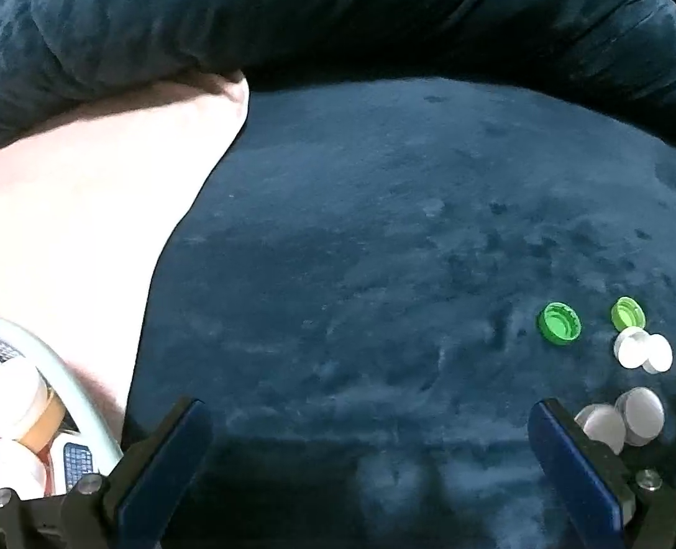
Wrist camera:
Input: How far is the pale blue basket from me, looking through this camera? It may not be in the frame, in which case answer 'not visible'.
Output: 13.4 cm.
Input: the depth at the dark blue plush blanket near [376, 283]? It may not be in the frame, in which case answer 'not visible'.
Output: 24.9 cm.
Input: Given point [433, 244] and point [310, 81], return the one farther from the camera.
Output: Point [310, 81].
Input: Where in the image do you see the pink cloth, and how far from the camera (in centimetres)? It may not be in the frame, in which case answer 'not visible'.
Output: [65, 202], 27.9 cm
Input: Point to any caps, then give the depth in centimetres. It may not be in the frame, in which case answer 'not visible'.
Output: [559, 323], 22.4 cm
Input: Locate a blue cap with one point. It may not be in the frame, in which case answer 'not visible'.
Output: not visible
Input: how far is it point [61, 178] to point [289, 71]
Output: 27.1 cm.
